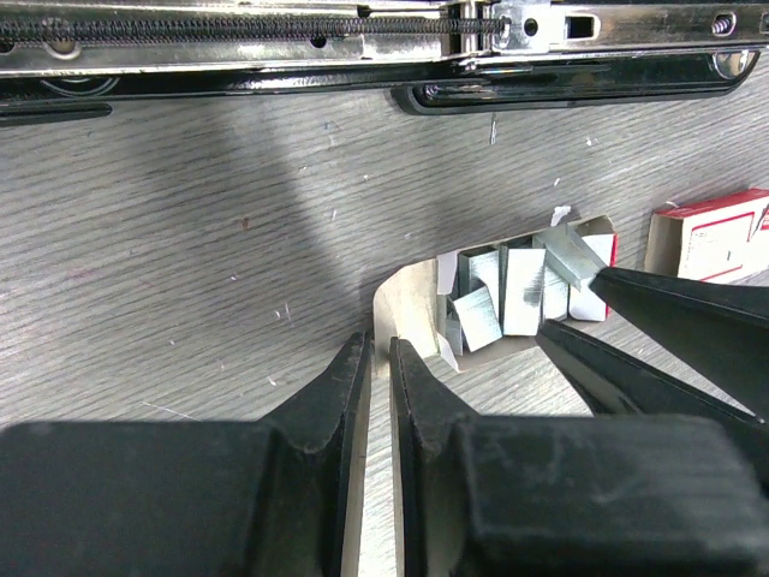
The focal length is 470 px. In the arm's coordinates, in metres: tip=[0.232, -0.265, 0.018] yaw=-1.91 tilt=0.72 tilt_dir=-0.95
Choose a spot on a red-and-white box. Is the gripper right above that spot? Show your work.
Red-and-white box: at (714, 241)
Going straight down, the gripper lands at: (371, 339)
Offset right in the image: about 0.151 m
Offset up in the image: about 0.024 m
Image right, in the arm's axes = (cos(yaw), sin(yaw)) = (cos(-1.91), sin(-1.91)) = (-0.333, -0.943)
Image up, in the arm's axes = (-sin(yaw), cos(yaw)) = (0.943, -0.333)
Move = offset right * image right + offset up * image up = 0.151 * (-0.333, -0.943) + 0.024 * (0.943, -0.333) = (-0.028, -0.150) m
Target = tip + move = (0.232, -0.265) + (-0.028, -0.150) = (0.204, -0.415) m
Distance to move = sqrt((-0.028)^2 + (-0.150)^2) = 0.153 m
Lined up (within 0.02 m)? 0.153 >= 0.02, so no
